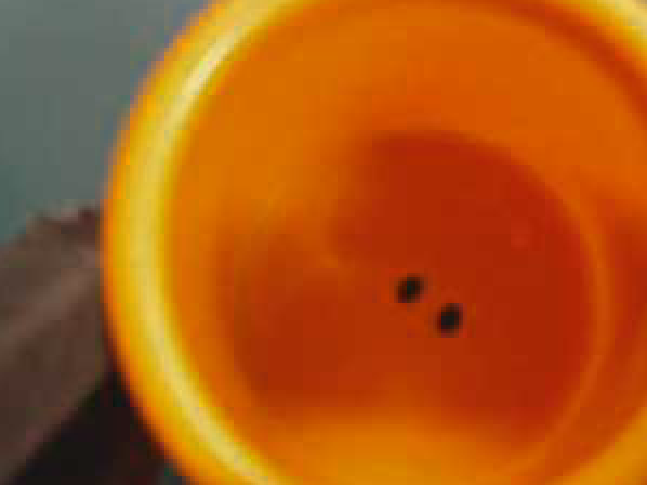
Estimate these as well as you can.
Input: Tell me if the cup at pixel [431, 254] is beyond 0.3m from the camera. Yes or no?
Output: No
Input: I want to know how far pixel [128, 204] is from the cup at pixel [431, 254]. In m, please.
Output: Approx. 0.051m
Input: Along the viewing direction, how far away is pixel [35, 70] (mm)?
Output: Approx. 194mm
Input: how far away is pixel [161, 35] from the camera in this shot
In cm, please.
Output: Approx. 19.4cm
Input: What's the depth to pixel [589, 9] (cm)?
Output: Approx. 12.6cm
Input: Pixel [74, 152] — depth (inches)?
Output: Approx. 7.5in
